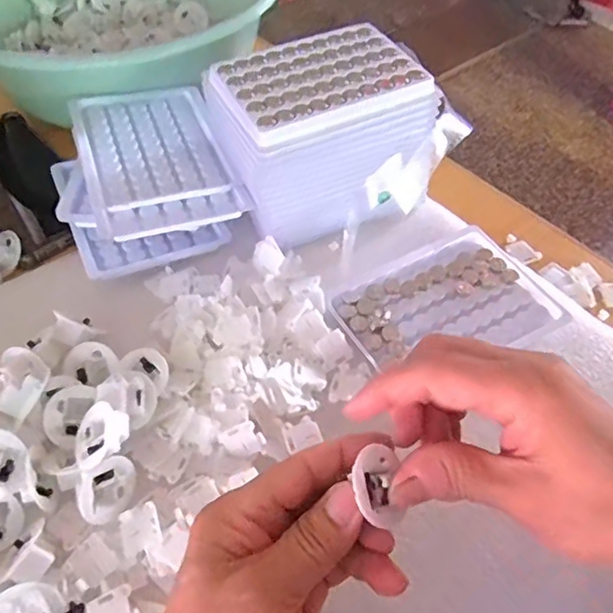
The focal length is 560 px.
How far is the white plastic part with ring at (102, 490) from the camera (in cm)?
28.0
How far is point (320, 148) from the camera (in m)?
0.341
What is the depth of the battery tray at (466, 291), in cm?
35.9
